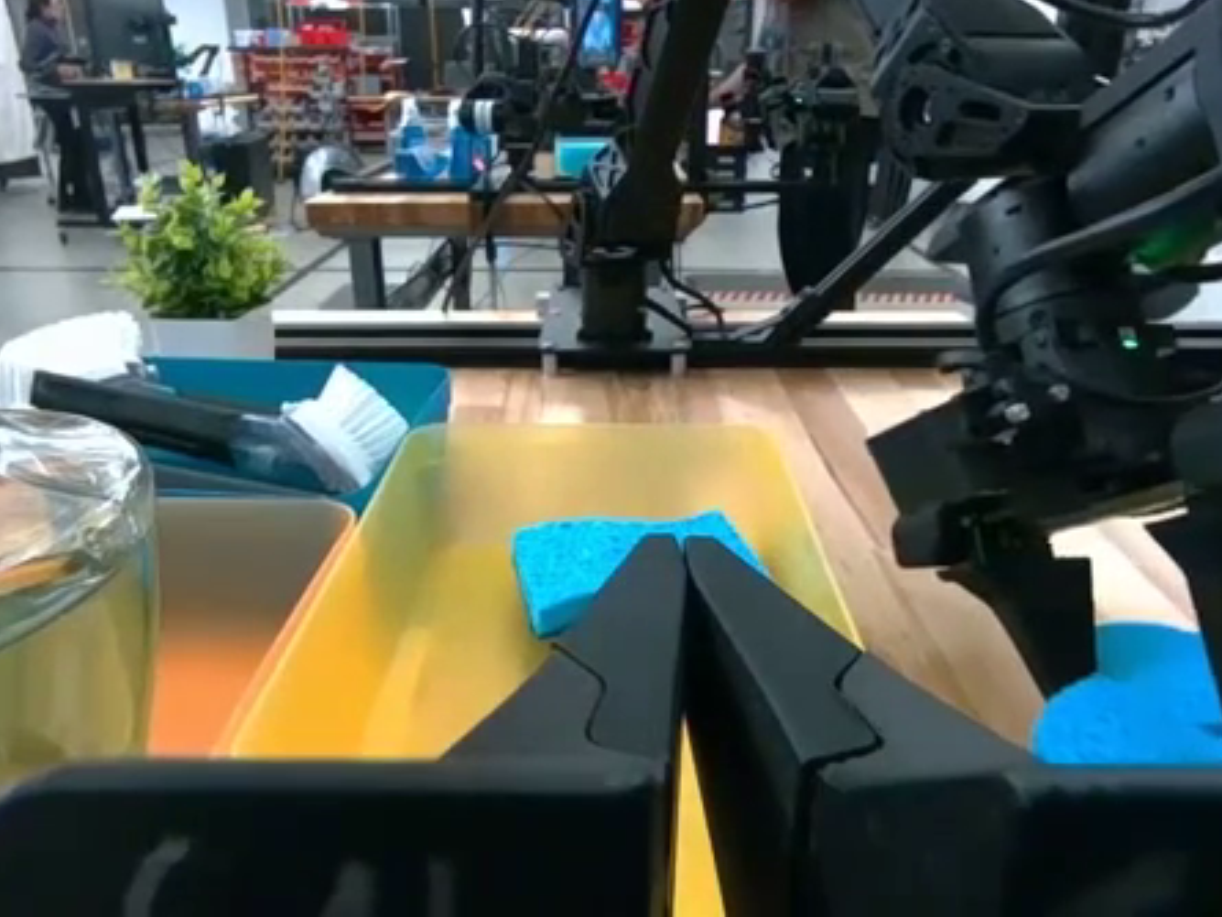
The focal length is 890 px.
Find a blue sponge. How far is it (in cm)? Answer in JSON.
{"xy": [1138, 715], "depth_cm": 32.6}
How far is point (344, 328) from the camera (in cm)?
84.5
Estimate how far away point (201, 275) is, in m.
0.701
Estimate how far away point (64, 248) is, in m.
3.871
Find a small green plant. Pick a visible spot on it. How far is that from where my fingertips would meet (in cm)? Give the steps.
Where the fingertips would meet: pixel (693, 585), depth ~ 11.0 cm
Small green plant: pixel (204, 270), depth ~ 69.9 cm
Ahead = object depth - fingertip depth = 69.9 - 11.0 = 58.9 cm
Right of the fingertips ~ -33.1 cm
Down from the fingertips ~ -14.5 cm
Distance = sqrt(ahead**2 + right**2 + down**2) = sqrt(58.9**2 + (-33.1)**2 + (-14.5)**2) = 69.1 cm
